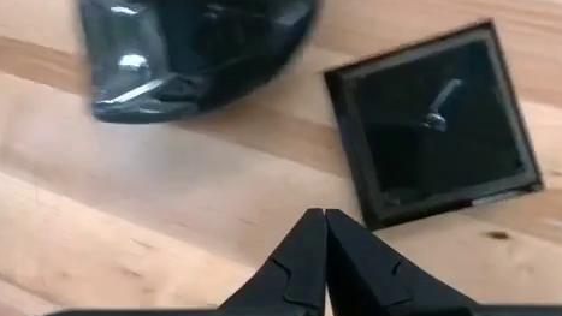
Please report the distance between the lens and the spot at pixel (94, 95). About 14.0cm from the camera.
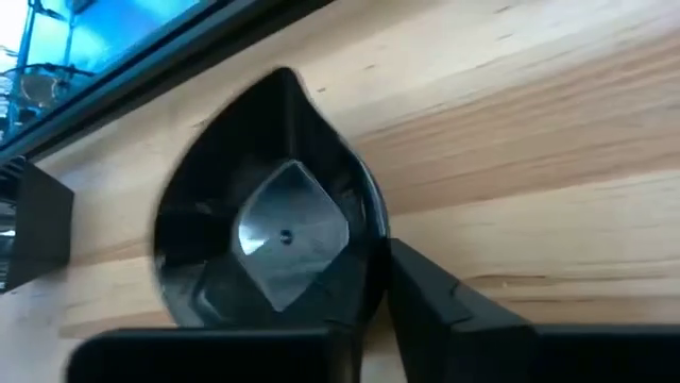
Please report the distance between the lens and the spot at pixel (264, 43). About 17.0cm from the camera.
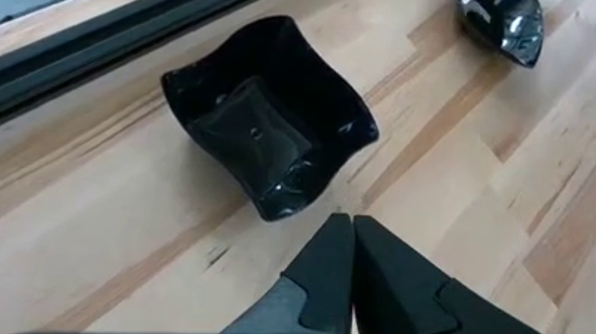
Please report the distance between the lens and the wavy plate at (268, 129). About 26.8cm from the camera.
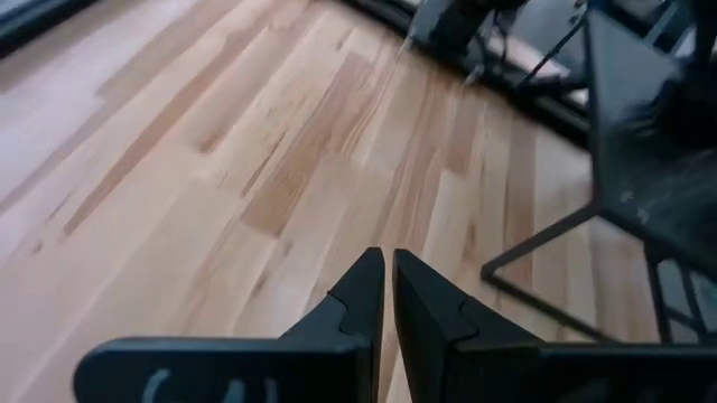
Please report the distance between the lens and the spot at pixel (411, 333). About 8.4cm from the camera.
